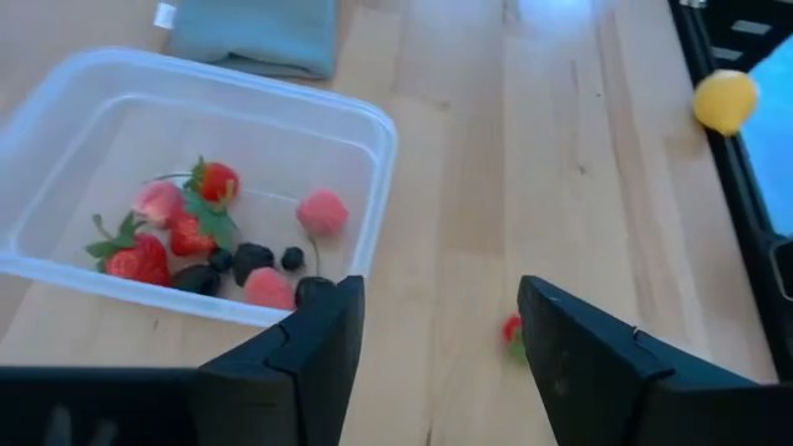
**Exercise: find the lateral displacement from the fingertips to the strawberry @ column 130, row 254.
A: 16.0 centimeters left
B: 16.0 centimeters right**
A

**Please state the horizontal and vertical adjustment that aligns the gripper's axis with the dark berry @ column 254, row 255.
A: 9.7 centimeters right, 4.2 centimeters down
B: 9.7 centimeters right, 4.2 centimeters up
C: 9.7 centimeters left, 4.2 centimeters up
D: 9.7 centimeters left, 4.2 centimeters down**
D

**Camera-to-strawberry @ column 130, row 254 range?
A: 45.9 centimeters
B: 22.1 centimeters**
B

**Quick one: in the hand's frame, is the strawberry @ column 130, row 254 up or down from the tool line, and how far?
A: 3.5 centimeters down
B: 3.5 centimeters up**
A

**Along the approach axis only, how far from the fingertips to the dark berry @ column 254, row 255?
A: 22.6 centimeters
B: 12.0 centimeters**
B

